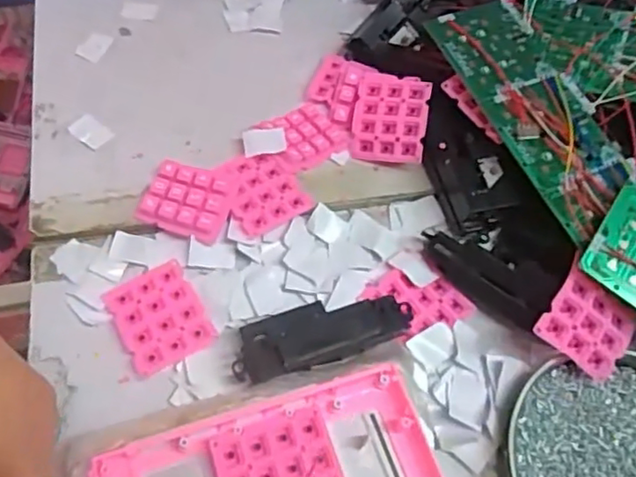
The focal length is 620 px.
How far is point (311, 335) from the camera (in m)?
0.34
